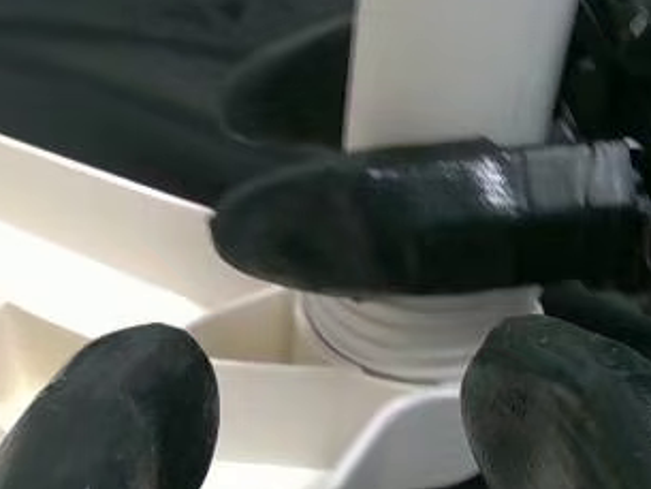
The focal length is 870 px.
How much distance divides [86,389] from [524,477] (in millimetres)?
43

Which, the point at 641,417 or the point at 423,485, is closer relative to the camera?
the point at 641,417

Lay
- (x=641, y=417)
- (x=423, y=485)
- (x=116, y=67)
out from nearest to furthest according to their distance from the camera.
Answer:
(x=641, y=417), (x=423, y=485), (x=116, y=67)

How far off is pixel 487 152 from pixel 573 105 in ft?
0.092

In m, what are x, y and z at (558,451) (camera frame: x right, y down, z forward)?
(0.020, 0.018, 0.076)

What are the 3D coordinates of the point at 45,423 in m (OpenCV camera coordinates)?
(-0.023, 0.015, 0.070)

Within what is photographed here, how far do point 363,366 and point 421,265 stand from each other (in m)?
0.043

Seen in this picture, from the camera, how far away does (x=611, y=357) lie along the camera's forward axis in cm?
7.9

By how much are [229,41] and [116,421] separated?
27.8 centimetres

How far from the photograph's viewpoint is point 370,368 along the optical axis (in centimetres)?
16.1

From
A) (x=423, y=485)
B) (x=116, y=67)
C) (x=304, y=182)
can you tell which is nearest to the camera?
(x=304, y=182)

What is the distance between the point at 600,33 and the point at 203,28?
0.224m

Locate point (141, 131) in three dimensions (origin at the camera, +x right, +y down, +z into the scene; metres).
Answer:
(-0.057, -0.035, 0.265)

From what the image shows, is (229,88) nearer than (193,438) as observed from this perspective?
No

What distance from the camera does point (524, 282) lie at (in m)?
0.131

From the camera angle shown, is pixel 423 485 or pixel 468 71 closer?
pixel 468 71

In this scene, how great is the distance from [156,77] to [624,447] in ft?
0.840

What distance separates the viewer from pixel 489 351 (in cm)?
9.7

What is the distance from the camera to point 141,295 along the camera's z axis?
8.47 inches

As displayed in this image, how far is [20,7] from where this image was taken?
0.342 metres

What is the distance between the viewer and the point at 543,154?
0.416 feet

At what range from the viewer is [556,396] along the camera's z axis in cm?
7.8

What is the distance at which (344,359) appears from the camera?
0.536ft
